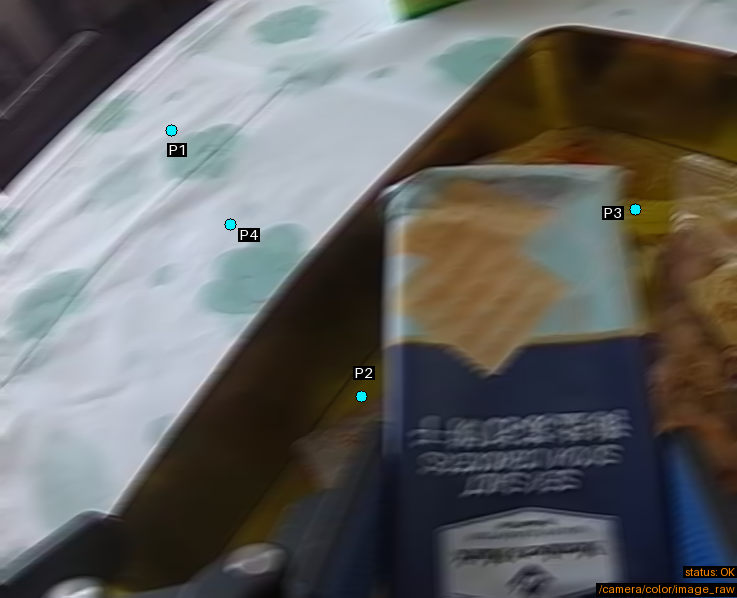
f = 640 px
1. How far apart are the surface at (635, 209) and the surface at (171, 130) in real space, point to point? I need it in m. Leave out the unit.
0.299
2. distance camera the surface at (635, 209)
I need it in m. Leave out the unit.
0.175
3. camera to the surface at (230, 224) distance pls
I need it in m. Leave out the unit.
0.291
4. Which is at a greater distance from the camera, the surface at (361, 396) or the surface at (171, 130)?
surface at (171, 130)
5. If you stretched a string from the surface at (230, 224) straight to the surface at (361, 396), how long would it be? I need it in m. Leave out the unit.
0.126
